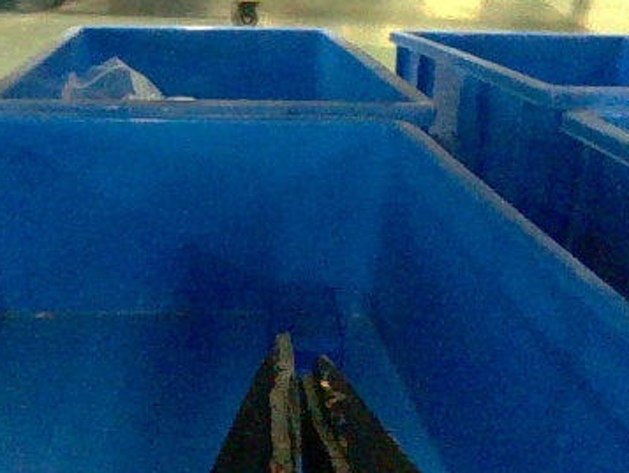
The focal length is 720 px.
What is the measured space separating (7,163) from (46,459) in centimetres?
21.0

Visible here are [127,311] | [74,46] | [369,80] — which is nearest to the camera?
[127,311]

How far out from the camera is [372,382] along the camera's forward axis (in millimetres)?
482

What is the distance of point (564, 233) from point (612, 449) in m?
0.330

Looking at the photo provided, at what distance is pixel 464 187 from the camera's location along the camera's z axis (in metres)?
0.386

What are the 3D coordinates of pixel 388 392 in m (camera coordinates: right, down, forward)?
(0.047, 0.102, 0.473)

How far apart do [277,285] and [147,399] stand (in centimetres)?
13.9

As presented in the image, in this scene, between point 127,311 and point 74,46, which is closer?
point 127,311

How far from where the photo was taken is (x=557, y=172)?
22.52 inches

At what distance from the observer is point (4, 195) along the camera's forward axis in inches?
19.24

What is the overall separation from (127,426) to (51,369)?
0.080m

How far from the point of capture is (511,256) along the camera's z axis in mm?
334

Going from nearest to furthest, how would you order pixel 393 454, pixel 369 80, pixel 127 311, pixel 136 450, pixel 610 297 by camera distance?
pixel 393 454, pixel 610 297, pixel 136 450, pixel 127 311, pixel 369 80

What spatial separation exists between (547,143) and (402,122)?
0.462ft

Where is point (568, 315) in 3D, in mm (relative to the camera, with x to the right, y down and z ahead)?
(98, 30, 288)

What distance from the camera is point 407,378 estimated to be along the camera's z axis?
0.470 metres

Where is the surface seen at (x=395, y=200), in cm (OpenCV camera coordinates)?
(5.4, -2.5, 49.2)

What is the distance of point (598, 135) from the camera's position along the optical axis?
50.3 centimetres

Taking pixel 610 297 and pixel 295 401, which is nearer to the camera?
pixel 295 401

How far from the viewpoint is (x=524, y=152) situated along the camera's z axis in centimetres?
62.0

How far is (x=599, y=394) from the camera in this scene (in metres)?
0.267

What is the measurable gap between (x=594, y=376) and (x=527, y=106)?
376 millimetres

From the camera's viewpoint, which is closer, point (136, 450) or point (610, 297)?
point (610, 297)
